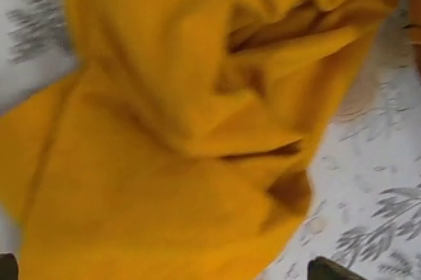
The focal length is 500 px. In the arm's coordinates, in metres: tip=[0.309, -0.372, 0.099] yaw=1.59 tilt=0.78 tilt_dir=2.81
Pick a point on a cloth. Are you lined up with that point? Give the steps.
Cloth: pixel (177, 135)
Going straight down, the gripper lands at: (116, 230)
Gap right in the image ≈ 0.018 m
Gap up in the image ≈ 0.039 m
Image right, in the arm's axes = (cos(yaw), sin(yaw)) = (cos(1.59), sin(1.59)) = (-0.019, 1.000)
Image up, in the arm's axes = (-sin(yaw), cos(yaw)) = (-1.000, -0.019)
Move = gap right × image right + gap up × image up = 0.018 × (-0.019, 1.000) + 0.039 × (-1.000, -0.019) = (-0.039, 0.017) m
New position = tip + move = (0.309, -0.372) + (-0.039, 0.017) = (0.270, -0.355) m
Distance to move = √((-0.039)² + 0.017²) = 0.043 m
Lined up (within 0.02 m)? 0.043 ≥ 0.02, so no
